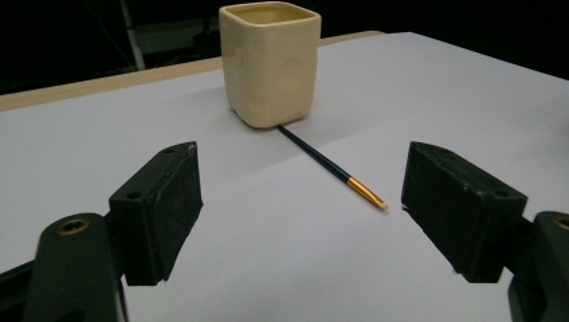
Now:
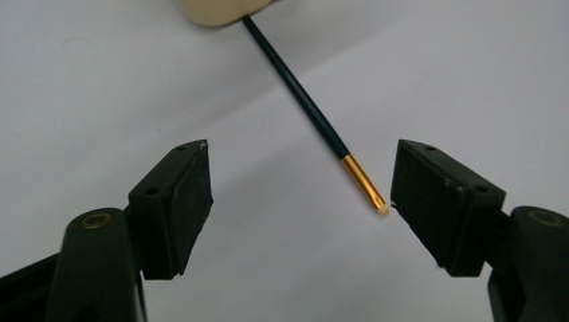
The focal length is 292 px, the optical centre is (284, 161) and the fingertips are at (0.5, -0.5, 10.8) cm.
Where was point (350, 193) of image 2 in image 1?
[355, 201]
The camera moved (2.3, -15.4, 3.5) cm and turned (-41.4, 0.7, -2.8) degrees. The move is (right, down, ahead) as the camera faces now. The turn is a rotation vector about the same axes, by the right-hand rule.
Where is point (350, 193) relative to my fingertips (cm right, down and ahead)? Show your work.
Match in image 1: (355, 201)
Lens distortion: small
Corrected for the turn = (355, 201) rotated by (41.4, -0.7, 2.8) degrees = (367, -28)
Disparity in y = -28 − 193 = -221 px
Pixels from centre = -28 − 161 = -189 px
Depth = (focal length × move down − pixels from centre × move ahead) ÷ disparity = (292 × (-15.4) − (-189) × 3.5) ÷ (-221) = (-4496.8 − (-661.5)) ÷ (-221) = -3835.3 ÷ (-221) = 17.4 cm
Right of the camera = (x − centre x) × depth ÷ focal length = (350 − 284) × 17.4 ÷ 292 = 3.9 cm
Down from the camera = (y − centre y) × depth ÷ focal length = (193 − 161) × 17.4 ÷ 292 = 1.9 cm
From the fingertips = (right, down, depth) − fingertips = (3.9, 1.9, 17.4) − (0.5, -0.5, 10.8) = (3.4, 2.4, 6.6) cm
Between the fingers? no
